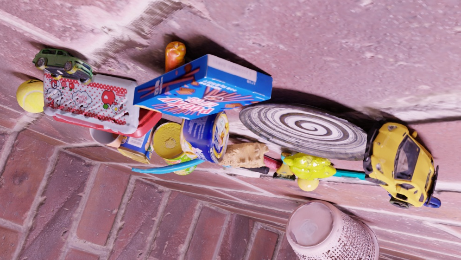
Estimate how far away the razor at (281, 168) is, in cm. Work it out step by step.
Opposite edges: (284, 152), (284, 179)
True size parallel to the image plane: about 4.9 cm
Size in the image = 179 - 152 = 27 px
Focal length: about 430 px
Distance = focal length * true size / size in the image = 430 * 4.9 / 27 = 78.0 cm
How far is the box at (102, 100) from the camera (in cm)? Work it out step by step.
Opposite edges: (43, 91), (161, 114)
True size parallel to the image plane: about 19.2 cm
Size in the image = sqrt((161 - 43)^2 + (114 - 91)^2) = 120 px
Distance = focal length * true size / size in the image = 430 * 19.2 / 120 = 68.8 cm
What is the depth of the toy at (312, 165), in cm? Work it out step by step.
Opposite edges: (282, 161), (336, 171)
True size parallel to the image plane: about 9.1 cm
Size in the image = sqrt((336 - 282)^2 + (171 - 161)^2) = 55 px
Distance = focal length * true size / size in the image = 430 * 9.1 / 55 = 71.1 cm
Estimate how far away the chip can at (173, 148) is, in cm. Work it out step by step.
Opposite edges: (161, 124), (185, 175)
True size parallel to the image plane: about 11.8 cm
Size in the image = sqrt((185 - 161)^2 + (175 - 124)^2) = 56 px
Distance = focal length * true size / size in the image = 430 * 11.8 / 56 = 90.6 cm
